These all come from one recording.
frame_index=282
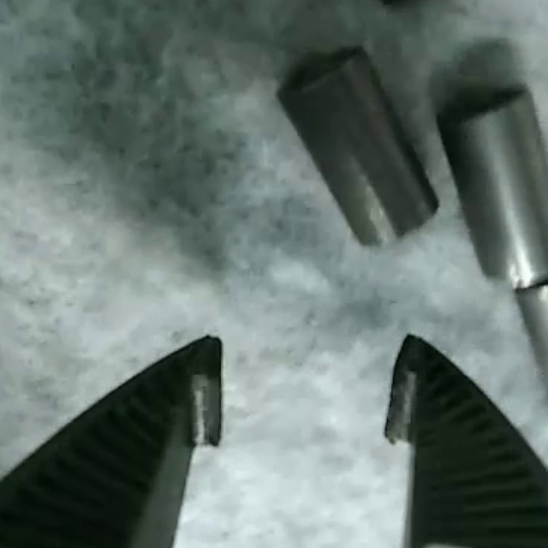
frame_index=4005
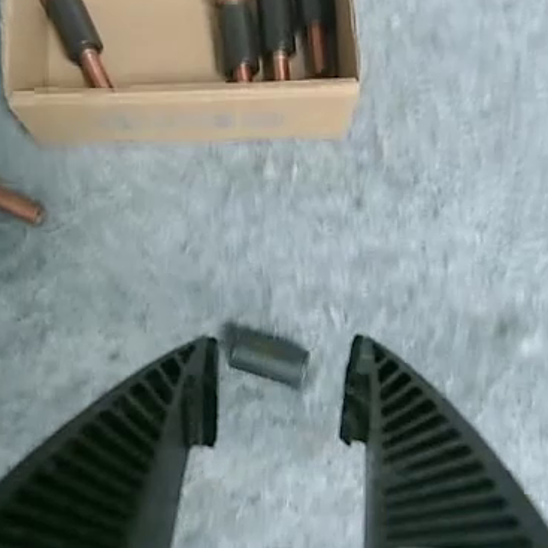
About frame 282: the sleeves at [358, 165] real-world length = 3.8 centimeters
